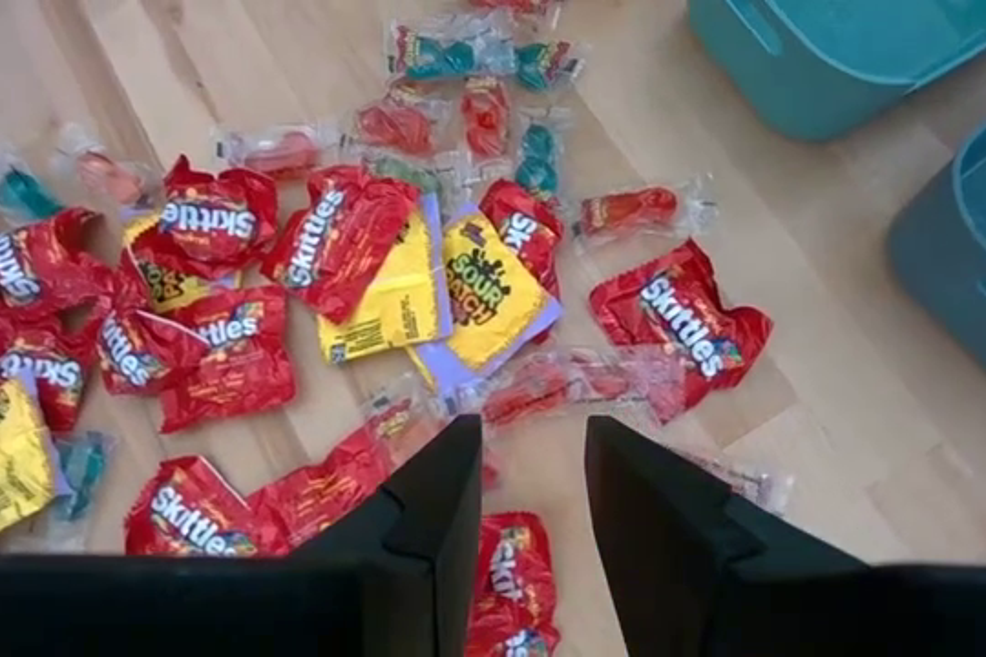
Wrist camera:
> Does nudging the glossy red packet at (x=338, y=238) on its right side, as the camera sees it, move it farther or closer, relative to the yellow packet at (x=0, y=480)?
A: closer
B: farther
A
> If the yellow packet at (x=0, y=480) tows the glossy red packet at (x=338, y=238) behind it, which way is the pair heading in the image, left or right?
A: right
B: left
B
